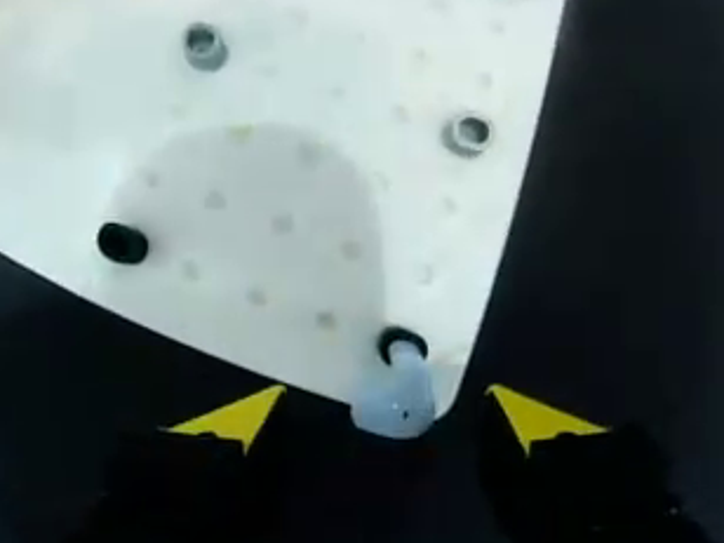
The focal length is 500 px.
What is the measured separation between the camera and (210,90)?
0.132 m

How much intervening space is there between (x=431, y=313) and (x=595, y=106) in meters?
0.086

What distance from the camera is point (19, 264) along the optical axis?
0.438 feet

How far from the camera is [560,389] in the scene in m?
0.139

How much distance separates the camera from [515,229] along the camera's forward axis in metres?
0.140

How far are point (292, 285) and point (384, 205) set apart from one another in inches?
1.28

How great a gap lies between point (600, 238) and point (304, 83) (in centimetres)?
10.0

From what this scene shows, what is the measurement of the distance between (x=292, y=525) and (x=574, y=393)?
94 mm

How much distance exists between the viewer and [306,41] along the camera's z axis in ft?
0.436

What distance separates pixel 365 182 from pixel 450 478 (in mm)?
89

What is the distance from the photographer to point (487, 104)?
13.5cm

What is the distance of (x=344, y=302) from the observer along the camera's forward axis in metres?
0.132

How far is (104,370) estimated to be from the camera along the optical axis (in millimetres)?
134

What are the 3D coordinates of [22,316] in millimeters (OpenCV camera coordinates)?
(-109, 17, 133)

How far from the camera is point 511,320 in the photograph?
0.139 m

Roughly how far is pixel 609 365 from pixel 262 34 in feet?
0.480

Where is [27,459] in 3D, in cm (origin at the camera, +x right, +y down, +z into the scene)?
(-11.4, 6.7, 13.2)

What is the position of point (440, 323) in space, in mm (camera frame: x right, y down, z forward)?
(21, 14, 133)
